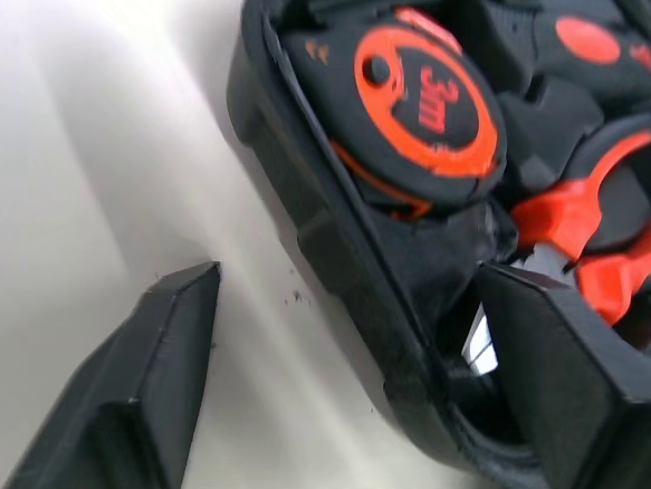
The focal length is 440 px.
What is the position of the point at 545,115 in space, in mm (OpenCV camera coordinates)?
(66, -39, 134)

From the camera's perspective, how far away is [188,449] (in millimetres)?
74

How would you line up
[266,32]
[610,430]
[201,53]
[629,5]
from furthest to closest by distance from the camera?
[629,5] > [201,53] > [266,32] > [610,430]

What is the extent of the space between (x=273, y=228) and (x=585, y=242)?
88 millimetres

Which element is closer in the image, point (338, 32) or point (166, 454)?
point (166, 454)

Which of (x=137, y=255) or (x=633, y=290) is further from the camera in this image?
(x=633, y=290)

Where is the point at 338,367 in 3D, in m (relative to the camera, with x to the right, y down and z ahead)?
(0.003, 0.031, 0.110)

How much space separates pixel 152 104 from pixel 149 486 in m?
0.09

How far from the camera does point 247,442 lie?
0.09 meters

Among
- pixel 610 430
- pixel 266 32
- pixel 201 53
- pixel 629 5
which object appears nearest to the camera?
pixel 610 430

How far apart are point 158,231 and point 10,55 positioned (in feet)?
0.18

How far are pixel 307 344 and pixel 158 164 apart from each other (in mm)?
57

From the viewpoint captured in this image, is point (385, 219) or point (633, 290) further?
point (633, 290)

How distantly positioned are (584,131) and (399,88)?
0.07 meters

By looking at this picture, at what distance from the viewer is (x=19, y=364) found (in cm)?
8.2

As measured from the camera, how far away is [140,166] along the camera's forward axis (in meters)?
0.10

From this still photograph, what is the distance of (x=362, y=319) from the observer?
101 mm

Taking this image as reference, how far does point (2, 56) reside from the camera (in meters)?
0.10

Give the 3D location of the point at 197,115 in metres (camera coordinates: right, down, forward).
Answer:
(-0.033, -0.033, 0.113)

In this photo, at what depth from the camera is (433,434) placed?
3.59 inches

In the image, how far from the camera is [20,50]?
0.10m

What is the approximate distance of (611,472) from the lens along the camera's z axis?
0.208 ft

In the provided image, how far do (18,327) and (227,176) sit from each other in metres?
0.06
